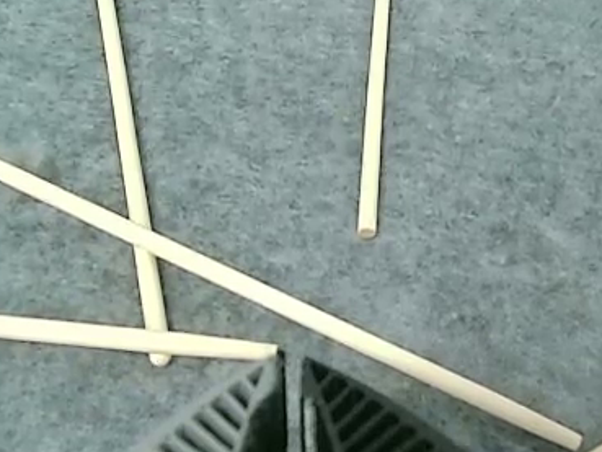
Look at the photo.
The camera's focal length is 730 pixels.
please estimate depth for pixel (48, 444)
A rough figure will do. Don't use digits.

Seven inches

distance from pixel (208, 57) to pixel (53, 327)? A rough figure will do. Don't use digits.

Four inches

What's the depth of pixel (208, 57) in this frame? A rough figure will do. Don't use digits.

Ten inches

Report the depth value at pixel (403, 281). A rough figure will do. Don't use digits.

Eight inches

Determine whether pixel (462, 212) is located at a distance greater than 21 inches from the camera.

No

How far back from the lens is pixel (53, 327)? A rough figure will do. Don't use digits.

Eight inches

